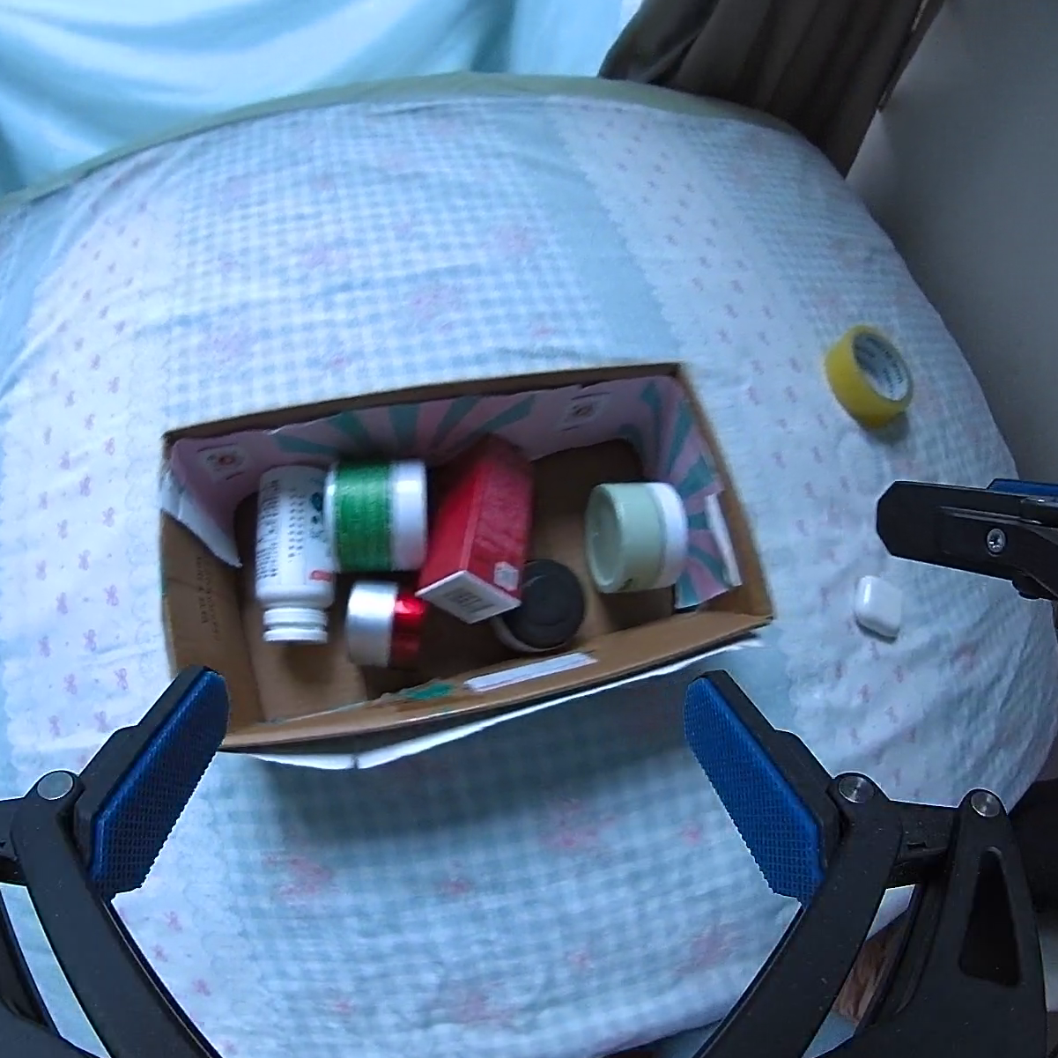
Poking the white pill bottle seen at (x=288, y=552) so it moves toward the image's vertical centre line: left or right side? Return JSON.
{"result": "left"}
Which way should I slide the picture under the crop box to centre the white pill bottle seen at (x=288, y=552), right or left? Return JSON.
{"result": "right"}
